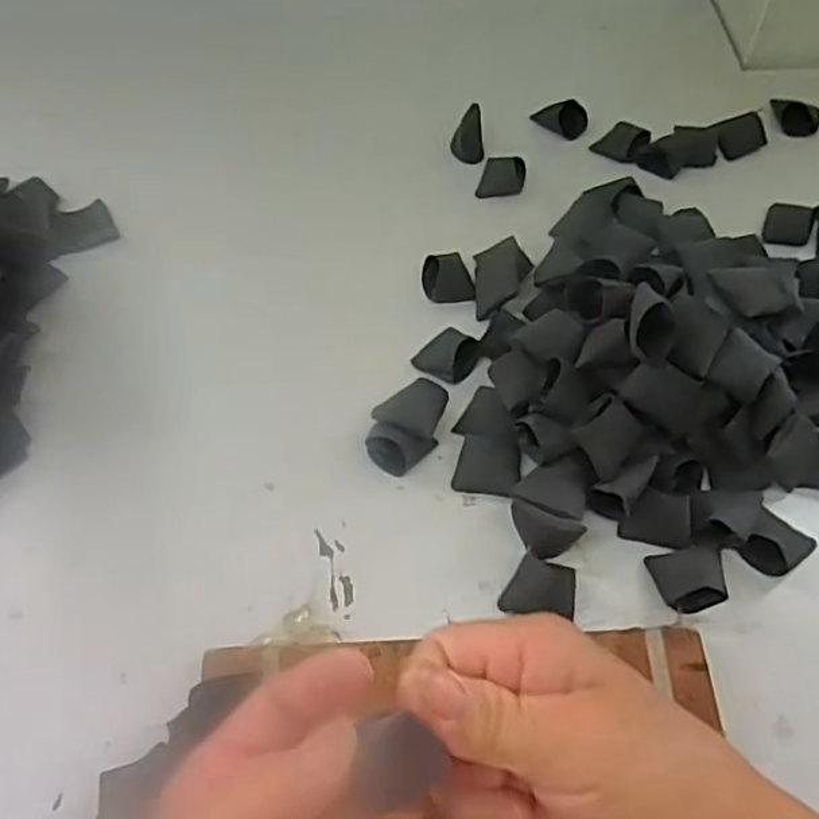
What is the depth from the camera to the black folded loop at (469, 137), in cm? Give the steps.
Edge pixels: (472, 103), (477, 164)
Real size parallel to the image plane ≈ 5.1 cm
Size in pixels = sqrt((477 - 472)^2 + (164 - 103)^2) = 61 px
Focal length ≈ 790 px
Depth = focal length * real size / size in pixels = 790 * 5.1 / 61 = 66.0 cm
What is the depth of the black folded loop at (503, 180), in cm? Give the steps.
Edge pixels: (480, 178), (526, 178)
Real size parallel to the image plane ≈ 3.7 cm
Size in pixels = 526 - 480 = 46 px
Depth = focal length * real size / size in pixels = 790 * 3.7 / 46 = 63.5 cm
